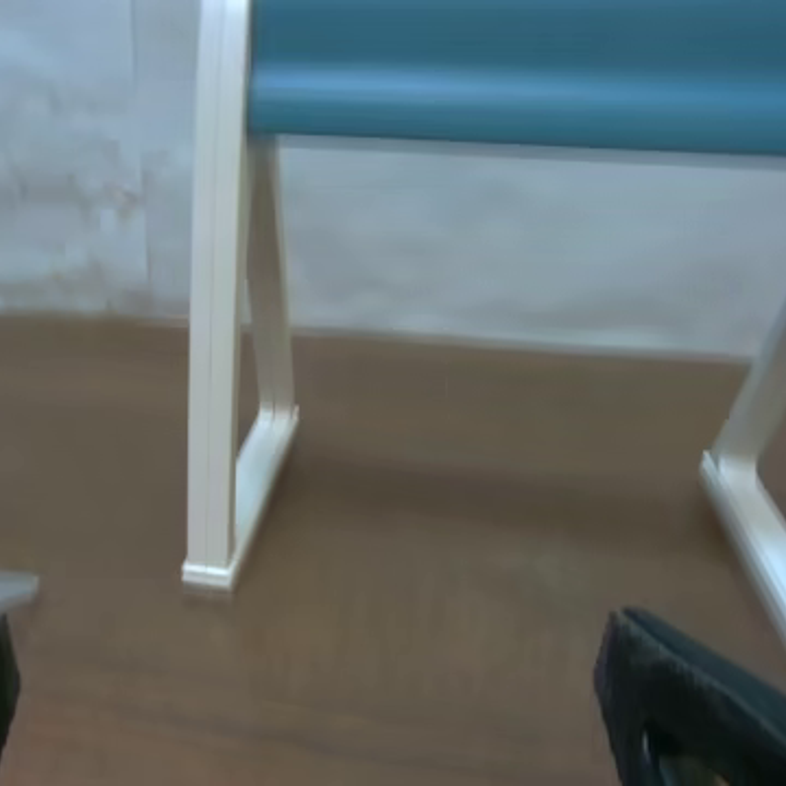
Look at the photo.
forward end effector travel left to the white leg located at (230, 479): 21 centimetres.
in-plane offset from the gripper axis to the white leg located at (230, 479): Left: 4 centimetres, down: 12 centimetres.
